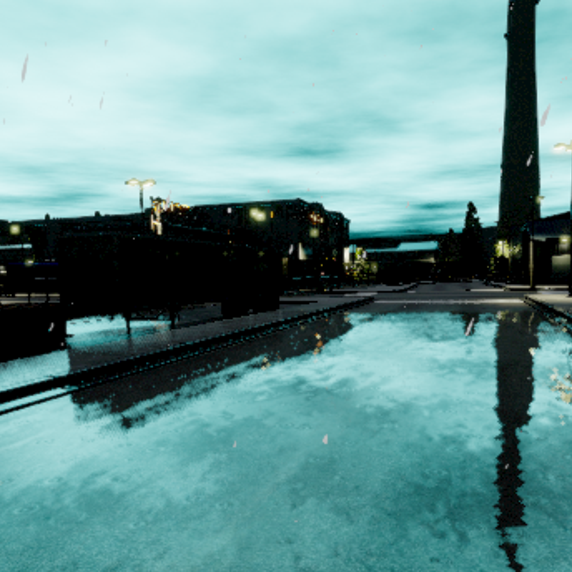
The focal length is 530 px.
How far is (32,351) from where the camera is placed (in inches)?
587

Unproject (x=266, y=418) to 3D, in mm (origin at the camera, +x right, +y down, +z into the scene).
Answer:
(-268, 2035, 7877)

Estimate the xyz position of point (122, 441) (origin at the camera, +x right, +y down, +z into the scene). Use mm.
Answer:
(-2136, 2095, 7009)

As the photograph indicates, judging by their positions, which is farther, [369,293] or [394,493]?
[369,293]

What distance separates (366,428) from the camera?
714cm

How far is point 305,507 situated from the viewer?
15.4 ft

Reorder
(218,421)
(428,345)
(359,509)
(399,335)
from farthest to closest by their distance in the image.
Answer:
(399,335) > (428,345) > (218,421) > (359,509)

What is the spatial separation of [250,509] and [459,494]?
78.1 inches

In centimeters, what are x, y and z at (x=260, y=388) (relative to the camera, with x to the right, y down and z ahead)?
(-47, 202, 1006)

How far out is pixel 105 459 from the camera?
6.30m

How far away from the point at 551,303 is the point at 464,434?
25.2m

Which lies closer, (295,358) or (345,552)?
(345,552)

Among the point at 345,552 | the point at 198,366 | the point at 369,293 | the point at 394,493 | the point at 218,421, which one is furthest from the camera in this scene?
the point at 369,293

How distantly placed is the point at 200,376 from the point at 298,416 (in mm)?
4140

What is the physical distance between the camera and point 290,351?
14872 mm

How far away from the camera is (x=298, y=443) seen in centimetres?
661

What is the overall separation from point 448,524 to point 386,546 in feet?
2.14

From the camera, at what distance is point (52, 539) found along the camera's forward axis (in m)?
4.35

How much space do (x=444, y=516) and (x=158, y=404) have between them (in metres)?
5.81

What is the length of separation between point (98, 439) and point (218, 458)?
195 cm

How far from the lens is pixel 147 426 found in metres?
7.69

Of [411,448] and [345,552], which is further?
[411,448]

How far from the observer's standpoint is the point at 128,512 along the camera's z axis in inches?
189
